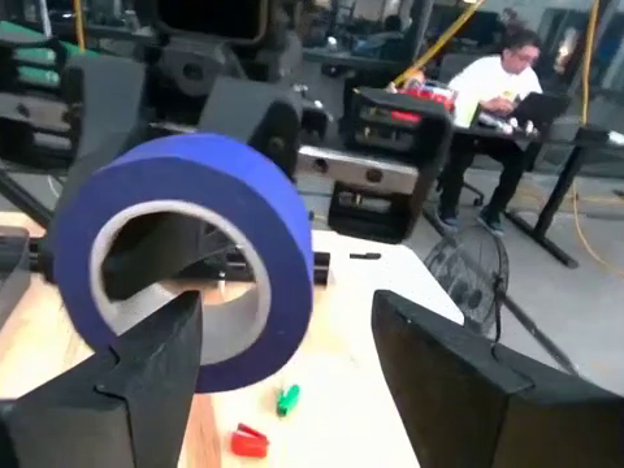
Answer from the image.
[request] Determine the lateral and vertical displacement of the end effector required to align it with the blue tape roll at [195, 174] in the tool frame.
[reply] That's 0.9 inches to the left and 1.4 inches up.
